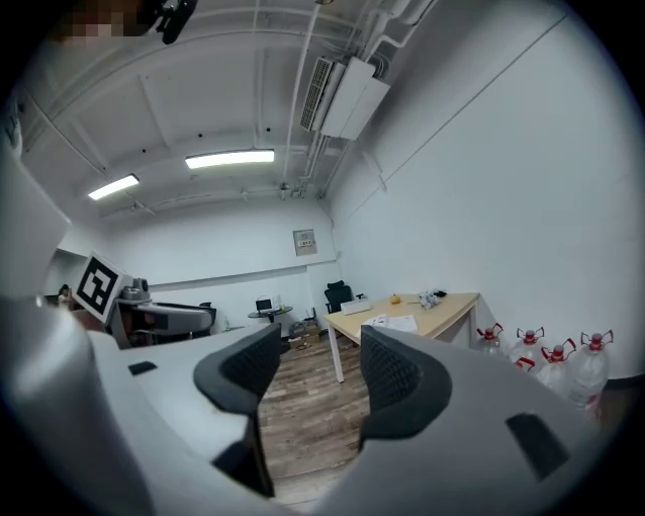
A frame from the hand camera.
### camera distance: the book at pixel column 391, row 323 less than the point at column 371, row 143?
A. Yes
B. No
A

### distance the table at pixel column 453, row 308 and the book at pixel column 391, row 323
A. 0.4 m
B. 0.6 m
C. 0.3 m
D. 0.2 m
A

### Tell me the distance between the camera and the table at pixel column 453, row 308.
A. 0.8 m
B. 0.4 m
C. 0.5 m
A

